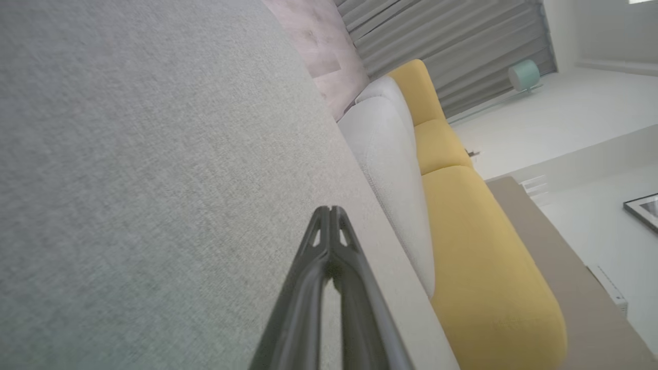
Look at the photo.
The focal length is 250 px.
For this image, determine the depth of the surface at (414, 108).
2.67m.

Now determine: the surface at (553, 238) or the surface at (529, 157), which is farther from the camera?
The surface at (529, 157).

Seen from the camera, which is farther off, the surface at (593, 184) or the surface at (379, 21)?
The surface at (379, 21).

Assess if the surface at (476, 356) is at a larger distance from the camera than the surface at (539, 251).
No.

